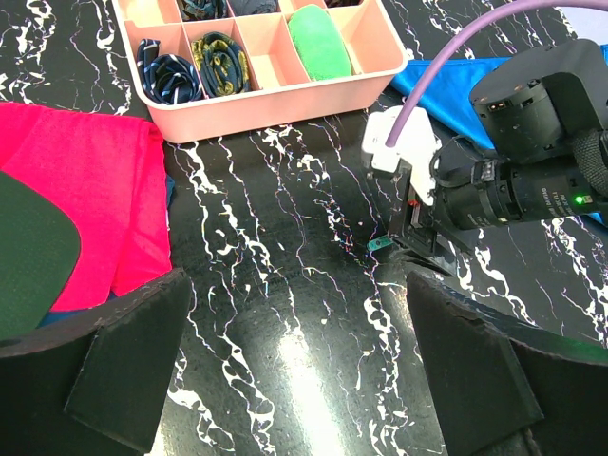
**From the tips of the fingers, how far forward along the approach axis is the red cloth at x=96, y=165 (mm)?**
about 205 mm

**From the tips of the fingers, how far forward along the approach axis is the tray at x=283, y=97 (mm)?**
about 290 mm

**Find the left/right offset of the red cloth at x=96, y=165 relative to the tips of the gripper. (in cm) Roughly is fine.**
left 21 cm

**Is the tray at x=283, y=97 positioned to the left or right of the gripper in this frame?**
left

